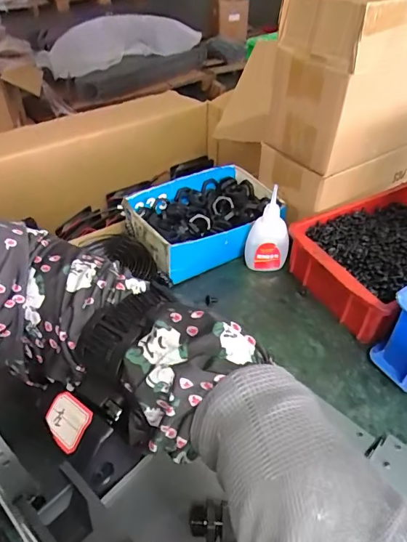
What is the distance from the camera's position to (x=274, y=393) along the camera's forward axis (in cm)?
16.5

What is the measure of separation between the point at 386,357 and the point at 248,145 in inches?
17.12

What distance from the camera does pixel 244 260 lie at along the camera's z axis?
46.1 centimetres

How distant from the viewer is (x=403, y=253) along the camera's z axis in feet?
1.283

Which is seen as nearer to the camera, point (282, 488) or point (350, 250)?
point (282, 488)

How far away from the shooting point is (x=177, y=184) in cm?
50.6

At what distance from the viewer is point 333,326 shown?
15.87 inches

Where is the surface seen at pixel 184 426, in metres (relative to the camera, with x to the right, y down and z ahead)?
(-0.008, 0.070, 0.186)

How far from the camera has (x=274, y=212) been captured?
41.5 centimetres

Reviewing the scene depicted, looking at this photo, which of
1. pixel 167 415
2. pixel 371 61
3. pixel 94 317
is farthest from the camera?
pixel 371 61

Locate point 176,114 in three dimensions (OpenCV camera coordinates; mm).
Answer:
(-54, -308, 809)

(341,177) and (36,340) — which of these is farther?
(341,177)

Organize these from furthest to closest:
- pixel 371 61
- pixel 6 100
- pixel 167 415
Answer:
pixel 6 100 → pixel 371 61 → pixel 167 415

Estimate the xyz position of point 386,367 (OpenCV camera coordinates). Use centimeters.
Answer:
(15.8, 8.4, 35.5)

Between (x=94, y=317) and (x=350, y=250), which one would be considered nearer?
(x=94, y=317)

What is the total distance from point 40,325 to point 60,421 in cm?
5.8

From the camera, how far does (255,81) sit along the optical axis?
2.241 ft

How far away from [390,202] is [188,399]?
40.0cm

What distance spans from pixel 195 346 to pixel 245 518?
0.073 metres

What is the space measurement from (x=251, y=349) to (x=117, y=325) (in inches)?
3.12

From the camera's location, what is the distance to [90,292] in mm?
243

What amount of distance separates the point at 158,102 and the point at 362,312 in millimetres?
640

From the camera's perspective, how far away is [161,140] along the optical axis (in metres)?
0.851
